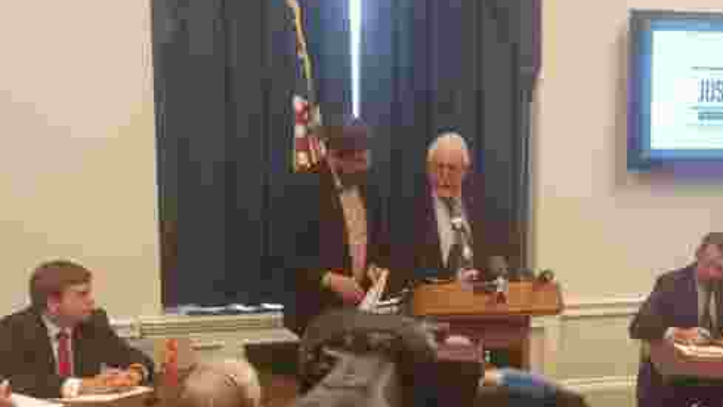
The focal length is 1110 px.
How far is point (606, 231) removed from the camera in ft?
19.0

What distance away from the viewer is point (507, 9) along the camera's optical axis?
5.50 meters

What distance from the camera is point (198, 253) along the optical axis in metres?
5.34

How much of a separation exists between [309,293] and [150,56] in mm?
1465

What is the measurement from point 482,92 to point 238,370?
10.0 feet

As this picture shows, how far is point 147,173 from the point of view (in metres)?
5.30

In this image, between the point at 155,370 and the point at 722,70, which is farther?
the point at 722,70

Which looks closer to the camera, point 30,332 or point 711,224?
point 30,332

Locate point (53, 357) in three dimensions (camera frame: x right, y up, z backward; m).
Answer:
(-1.14, -0.58, -4.30)

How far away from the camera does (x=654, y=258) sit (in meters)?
5.85

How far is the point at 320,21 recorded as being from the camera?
5349mm

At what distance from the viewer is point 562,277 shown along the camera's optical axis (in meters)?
5.76

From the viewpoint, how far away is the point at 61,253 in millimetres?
5272

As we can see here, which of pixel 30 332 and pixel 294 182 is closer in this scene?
pixel 30 332

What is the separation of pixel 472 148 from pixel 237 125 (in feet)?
3.80

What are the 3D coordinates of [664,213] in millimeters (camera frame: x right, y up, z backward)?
(1637, -51, -5845)

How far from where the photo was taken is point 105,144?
17.3ft

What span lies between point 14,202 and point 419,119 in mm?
1901

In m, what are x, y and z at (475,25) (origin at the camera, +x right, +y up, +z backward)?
(0.56, 0.87, -5.48)

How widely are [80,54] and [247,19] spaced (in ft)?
2.47

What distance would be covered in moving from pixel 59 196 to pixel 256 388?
276cm
